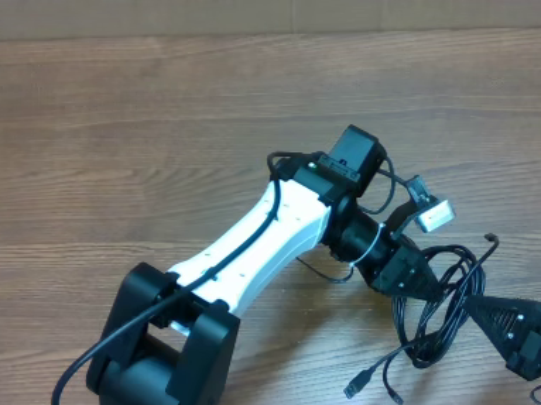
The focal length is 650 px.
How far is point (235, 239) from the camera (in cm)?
54.0
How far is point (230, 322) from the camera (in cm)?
47.1
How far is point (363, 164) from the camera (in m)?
0.709
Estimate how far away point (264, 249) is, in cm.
54.0
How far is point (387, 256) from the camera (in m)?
0.714
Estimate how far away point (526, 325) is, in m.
0.638
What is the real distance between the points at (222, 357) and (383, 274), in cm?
27.1
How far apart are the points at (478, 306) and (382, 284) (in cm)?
10.5
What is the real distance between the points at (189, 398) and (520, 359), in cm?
31.8
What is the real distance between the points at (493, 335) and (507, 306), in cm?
3.3
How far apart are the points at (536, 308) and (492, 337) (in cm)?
5.9
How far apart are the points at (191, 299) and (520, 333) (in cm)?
34.1
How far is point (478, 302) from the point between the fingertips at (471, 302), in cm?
1.1
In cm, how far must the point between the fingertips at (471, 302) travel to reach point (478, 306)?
1.2
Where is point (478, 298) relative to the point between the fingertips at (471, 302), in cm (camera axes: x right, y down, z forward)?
0.5, -0.5, -1.0
